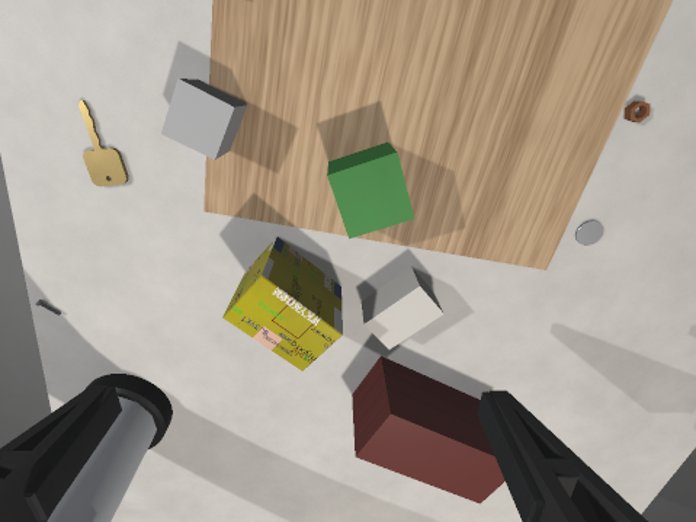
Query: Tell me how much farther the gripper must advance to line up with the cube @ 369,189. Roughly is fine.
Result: 16 centimetres
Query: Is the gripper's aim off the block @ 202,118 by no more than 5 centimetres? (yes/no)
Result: no
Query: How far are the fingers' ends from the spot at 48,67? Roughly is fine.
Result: 29 centimetres
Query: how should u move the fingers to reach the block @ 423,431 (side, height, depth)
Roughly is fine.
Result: right: 8 centimetres, then down: 18 centimetres, then forward: 14 centimetres
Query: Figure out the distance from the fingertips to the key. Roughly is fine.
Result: 26 centimetres
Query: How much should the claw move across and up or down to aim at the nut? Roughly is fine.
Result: right: 22 centimetres, then up: 6 centimetres
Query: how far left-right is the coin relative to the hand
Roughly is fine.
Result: right: 21 centimetres
